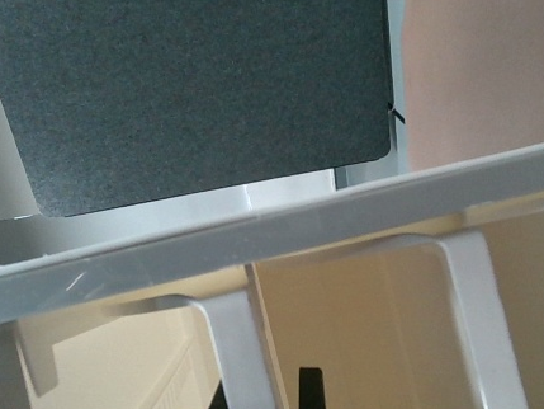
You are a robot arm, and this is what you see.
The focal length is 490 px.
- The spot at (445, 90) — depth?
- Approximately 48.0 centimeters
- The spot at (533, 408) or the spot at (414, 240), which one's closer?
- The spot at (414, 240)
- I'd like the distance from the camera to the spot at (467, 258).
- Approximately 13.3 centimeters
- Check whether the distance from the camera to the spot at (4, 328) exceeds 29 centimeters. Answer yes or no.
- No
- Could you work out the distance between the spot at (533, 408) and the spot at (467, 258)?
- Approximately 7.4 centimeters
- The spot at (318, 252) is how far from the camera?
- Approximately 13.1 centimeters
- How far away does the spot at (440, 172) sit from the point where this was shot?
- Approximately 12.8 centimeters
